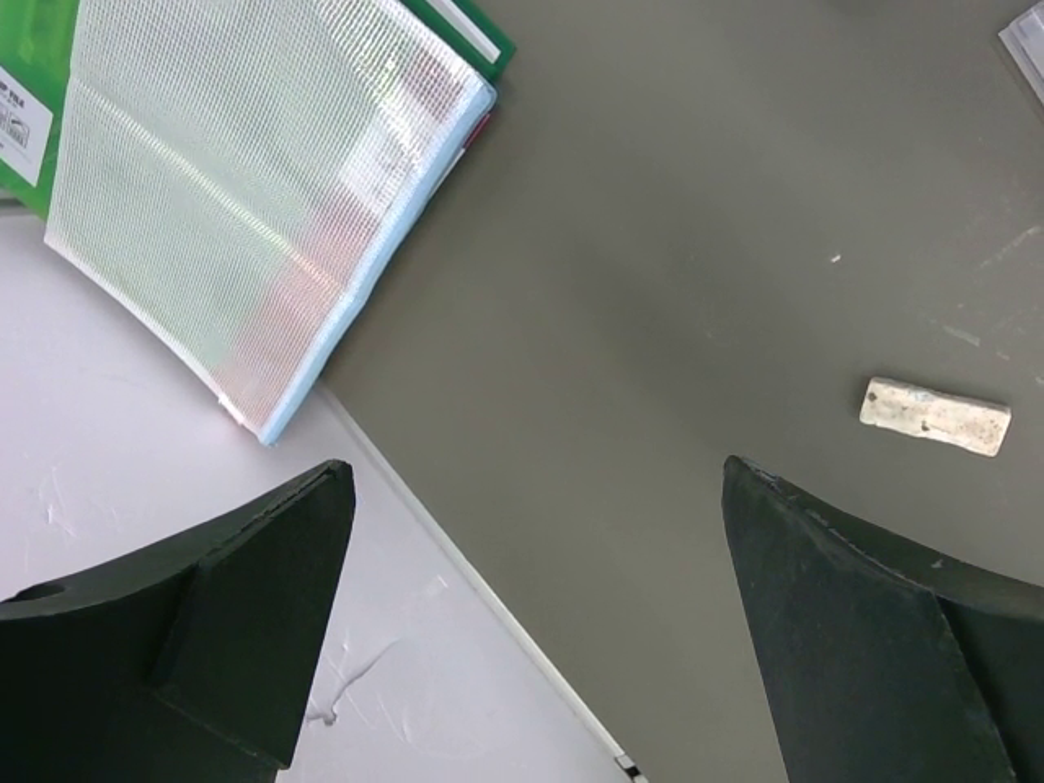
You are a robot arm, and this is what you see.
Question: Is the breadth of the beige eraser at (915, 411) smaller than 0.035 m? Reply YES or NO.
Answer: YES

Question: Depth to the beige eraser at (915, 411), please. In meters, please. Just the number.
Answer: 0.276

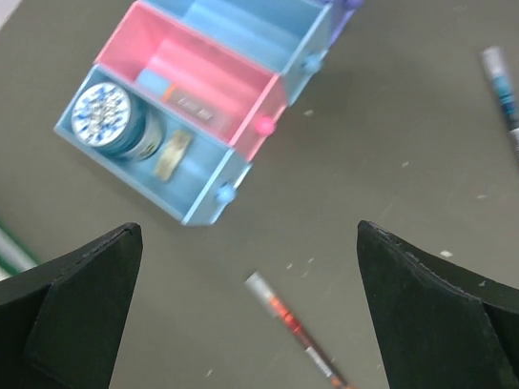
Question: Is the breadth of the blue-capped bottle at (115, 123) smaller than 0.1 m? Reply YES or NO.
Answer: YES

Question: Depth to the light-blue bin at (208, 154), please. In meters, please. Just the number.
Answer: 0.392

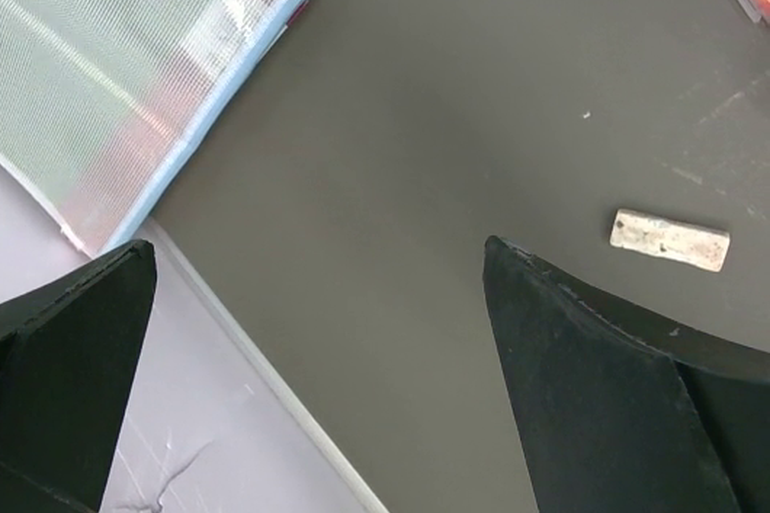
Question: Depth to the beige eraser at (642, 233), please. In meters, please. Just the number.
Answer: 0.310

